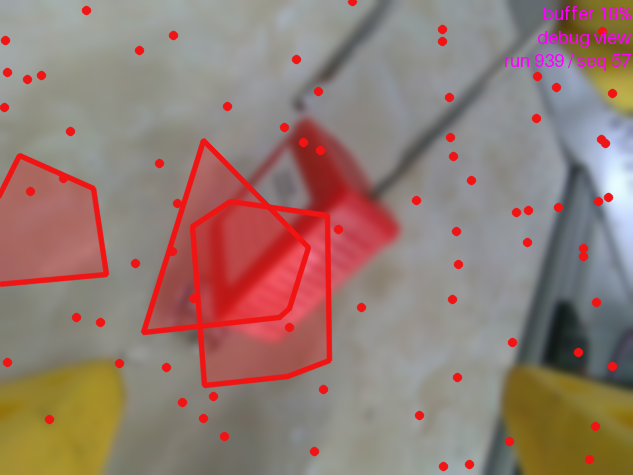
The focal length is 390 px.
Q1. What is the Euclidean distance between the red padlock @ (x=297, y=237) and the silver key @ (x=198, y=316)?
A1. About 6.1 centimeters.

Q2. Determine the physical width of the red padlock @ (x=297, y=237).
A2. About 5.0 centimeters.

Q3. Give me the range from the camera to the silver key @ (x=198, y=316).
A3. About 12.9 centimeters.

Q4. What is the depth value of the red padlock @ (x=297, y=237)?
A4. About 8.5 centimeters.

